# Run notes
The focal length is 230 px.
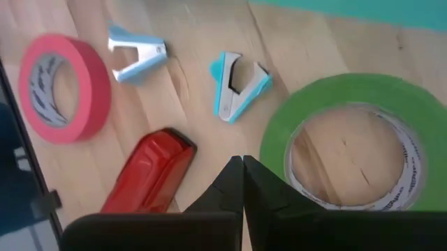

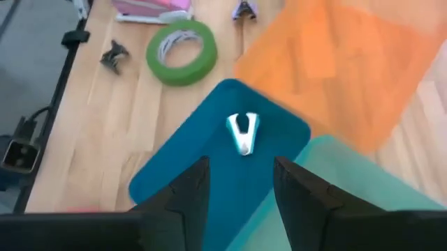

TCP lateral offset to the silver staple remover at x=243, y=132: right by 0.8 inches
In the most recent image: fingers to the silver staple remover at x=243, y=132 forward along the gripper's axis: 7.5 inches
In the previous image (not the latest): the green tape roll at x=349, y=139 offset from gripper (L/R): right by 3.3 inches
